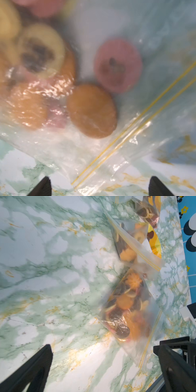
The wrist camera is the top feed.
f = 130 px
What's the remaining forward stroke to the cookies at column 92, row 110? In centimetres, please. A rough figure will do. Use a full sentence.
The along-axis distance from the fingertips to the cookies at column 92, row 110 works out to 3cm.

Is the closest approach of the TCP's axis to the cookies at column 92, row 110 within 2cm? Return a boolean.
False

